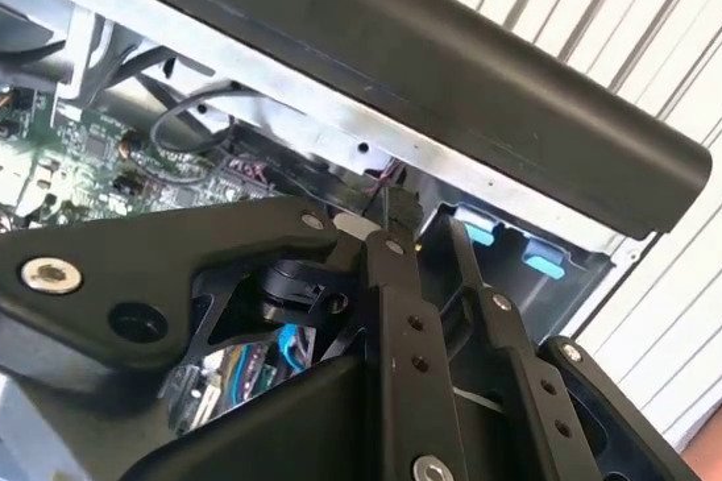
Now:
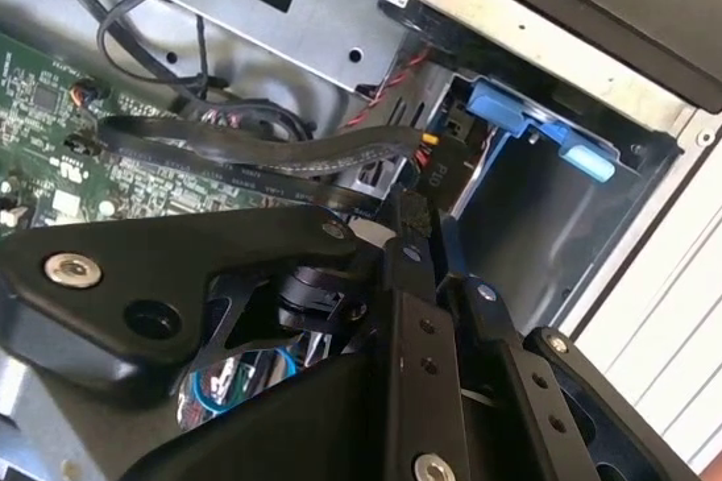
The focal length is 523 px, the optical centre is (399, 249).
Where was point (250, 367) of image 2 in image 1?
[272, 367]
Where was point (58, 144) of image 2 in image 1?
[106, 183]
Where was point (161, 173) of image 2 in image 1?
hidden
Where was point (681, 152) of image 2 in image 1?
[614, 265]
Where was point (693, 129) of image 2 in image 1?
[623, 251]
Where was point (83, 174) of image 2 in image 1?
[128, 208]
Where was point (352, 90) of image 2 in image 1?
[361, 173]
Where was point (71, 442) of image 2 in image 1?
on the gripper
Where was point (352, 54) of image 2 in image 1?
[361, 146]
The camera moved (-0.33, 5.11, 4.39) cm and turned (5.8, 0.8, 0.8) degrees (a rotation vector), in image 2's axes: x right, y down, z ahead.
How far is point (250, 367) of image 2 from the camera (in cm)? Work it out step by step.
In image 1: (272, 367)
Lens distortion: small
With the camera's turn undone = (272, 367) rotated by (-5.8, -0.8, -0.8) degrees = (263, 427)
Shift in y = 427 - 367 = 60 px
Pixels from centre = 427 - 249 = 178 px
Depth = (focal length * move down - pixels from centre * move ahead) / shift = (523 * 5.11 - 178 * 4.39) / 60 = (2672.53 - 781.42) / 60 = 1891.11 / 60 = 31.5 cm
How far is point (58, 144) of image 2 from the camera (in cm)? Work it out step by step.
In image 1: (106, 183)
Lens distortion: small
With the camera's turn undone = (106, 183) rotated by (-5.8, -0.8, -0.8) degrees = (98, 240)
Shift in y = 240 - 144 = 96 px
Pixels from centre = 240 - 249 = -9 px
Depth = (focal length * move down - pixels from centre * move ahead) / shift = (523 * 5.11 - (-9) * 4.39) / 96 = (2672.53 - (-39.51)) / 96 = 2712.04 / 96 = 28.3 cm
